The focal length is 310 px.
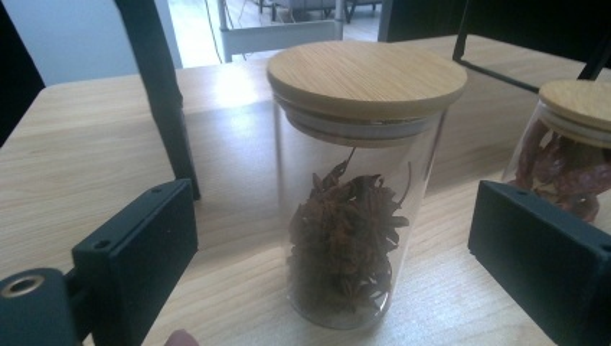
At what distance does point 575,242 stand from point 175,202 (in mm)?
94

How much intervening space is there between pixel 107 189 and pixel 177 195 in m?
0.308

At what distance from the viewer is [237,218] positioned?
0.981 ft

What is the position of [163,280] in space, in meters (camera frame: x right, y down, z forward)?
(-0.036, 0.027, 0.079)

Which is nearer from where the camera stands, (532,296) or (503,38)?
(532,296)

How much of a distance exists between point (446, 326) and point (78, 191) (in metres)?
0.371

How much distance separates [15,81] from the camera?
1.098m

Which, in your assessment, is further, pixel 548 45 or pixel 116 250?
pixel 548 45

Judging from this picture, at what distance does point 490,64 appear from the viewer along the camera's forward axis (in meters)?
0.661

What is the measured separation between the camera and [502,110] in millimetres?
491

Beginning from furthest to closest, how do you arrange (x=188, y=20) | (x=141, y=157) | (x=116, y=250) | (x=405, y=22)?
1. (x=188, y=20)
2. (x=405, y=22)
3. (x=141, y=157)
4. (x=116, y=250)

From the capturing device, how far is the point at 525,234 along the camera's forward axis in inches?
3.06

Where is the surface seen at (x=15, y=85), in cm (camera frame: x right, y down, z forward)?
(-102.3, -30.8, 109.6)

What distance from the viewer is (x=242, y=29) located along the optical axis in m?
1.916

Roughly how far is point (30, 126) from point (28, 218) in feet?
0.779

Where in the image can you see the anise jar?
[356, 188]

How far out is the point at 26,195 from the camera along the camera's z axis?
330mm

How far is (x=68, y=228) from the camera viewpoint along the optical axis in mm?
290
